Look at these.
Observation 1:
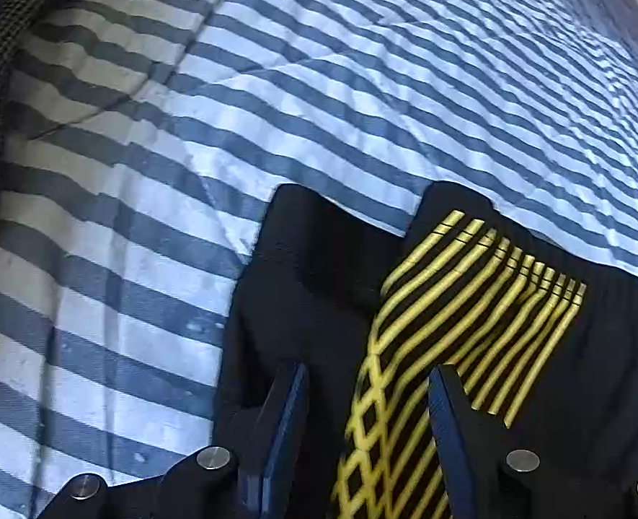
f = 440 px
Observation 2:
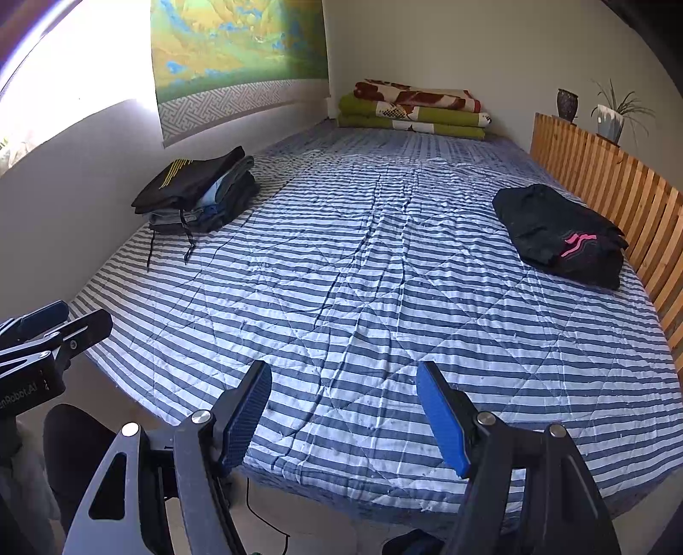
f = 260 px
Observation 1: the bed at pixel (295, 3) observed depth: 0.201 m
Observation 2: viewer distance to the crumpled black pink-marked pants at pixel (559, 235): 0.401 m
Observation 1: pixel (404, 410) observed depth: 0.117 m
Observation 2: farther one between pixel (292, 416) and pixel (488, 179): pixel (488, 179)
